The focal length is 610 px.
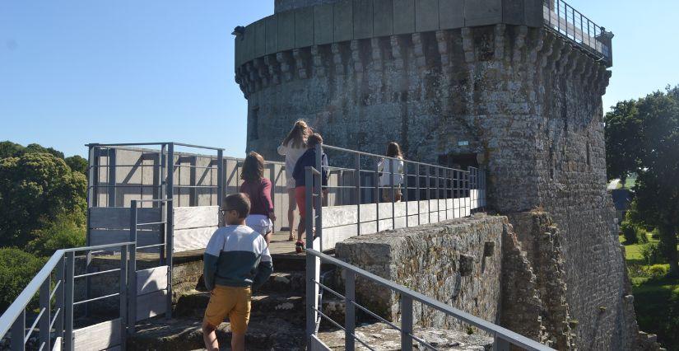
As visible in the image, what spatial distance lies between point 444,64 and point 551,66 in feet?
9.86

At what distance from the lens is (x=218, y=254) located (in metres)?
4.48

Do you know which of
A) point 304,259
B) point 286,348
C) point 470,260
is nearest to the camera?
point 286,348

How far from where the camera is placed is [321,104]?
16562 millimetres

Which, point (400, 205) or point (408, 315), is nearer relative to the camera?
point (408, 315)

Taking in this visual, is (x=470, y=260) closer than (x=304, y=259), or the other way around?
(x=304, y=259)

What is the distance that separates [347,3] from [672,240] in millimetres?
26447

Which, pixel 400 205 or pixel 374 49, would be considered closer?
pixel 400 205

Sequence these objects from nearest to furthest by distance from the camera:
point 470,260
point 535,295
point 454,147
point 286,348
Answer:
point 286,348, point 470,260, point 535,295, point 454,147

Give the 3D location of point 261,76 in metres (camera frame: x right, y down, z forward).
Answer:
(-2.31, -2.93, 18.11)

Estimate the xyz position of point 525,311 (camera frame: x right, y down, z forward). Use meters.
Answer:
(3.59, 2.61, 11.84)

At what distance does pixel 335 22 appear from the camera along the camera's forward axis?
51.1 ft

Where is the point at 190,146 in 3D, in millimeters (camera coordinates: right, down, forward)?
(-1601, -314, 6598)

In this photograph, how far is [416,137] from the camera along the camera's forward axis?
15.2m

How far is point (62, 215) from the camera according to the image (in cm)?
3753

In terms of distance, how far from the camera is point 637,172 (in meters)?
31.7

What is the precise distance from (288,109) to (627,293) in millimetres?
12815

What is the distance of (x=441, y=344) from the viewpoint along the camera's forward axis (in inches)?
201

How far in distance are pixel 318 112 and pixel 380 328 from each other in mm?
11541

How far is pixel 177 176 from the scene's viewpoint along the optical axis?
736 cm

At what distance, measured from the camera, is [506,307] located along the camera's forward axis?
12.0m

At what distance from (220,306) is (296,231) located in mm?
5690

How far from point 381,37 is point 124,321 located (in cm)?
1110
